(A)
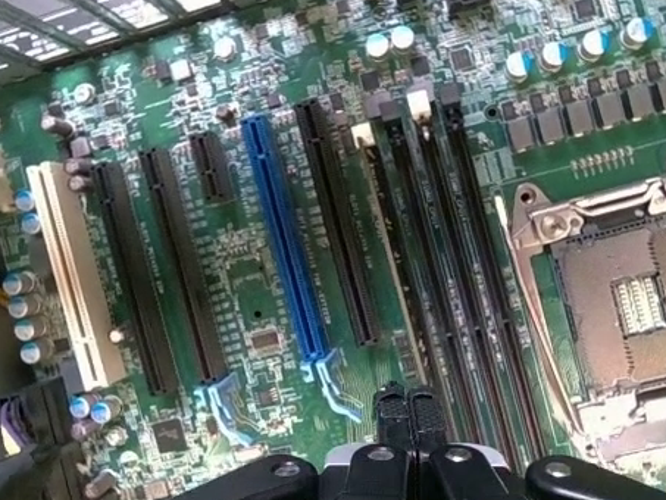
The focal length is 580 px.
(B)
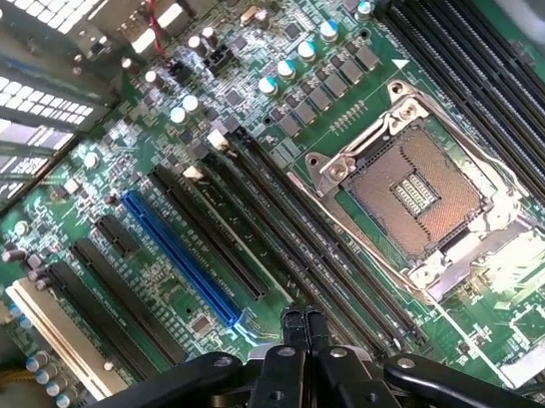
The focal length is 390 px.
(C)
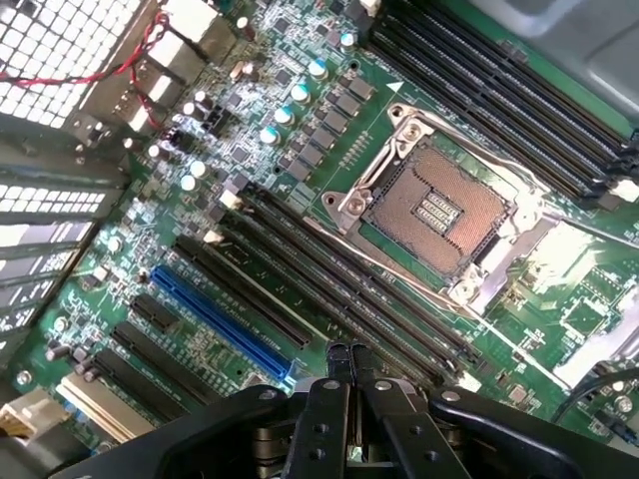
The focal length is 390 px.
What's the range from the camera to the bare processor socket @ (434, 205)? 20.0 centimetres
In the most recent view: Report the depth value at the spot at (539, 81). 18.9 centimetres
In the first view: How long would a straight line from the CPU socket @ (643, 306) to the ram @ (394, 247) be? 9.0 centimetres
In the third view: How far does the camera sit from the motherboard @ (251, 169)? 21.0 centimetres
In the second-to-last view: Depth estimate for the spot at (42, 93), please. 16.6 centimetres
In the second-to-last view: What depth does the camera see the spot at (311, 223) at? 20.7 centimetres
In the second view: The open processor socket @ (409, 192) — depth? 20.3 centimetres
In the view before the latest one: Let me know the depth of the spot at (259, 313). 21.5 centimetres
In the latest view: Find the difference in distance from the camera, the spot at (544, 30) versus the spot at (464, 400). 7.8 centimetres
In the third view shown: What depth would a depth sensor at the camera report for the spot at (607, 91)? 18.3 centimetres
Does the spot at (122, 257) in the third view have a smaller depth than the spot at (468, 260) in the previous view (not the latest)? no
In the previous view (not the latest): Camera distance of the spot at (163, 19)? 19.7 centimetres
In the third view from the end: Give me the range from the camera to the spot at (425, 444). 12.4 centimetres
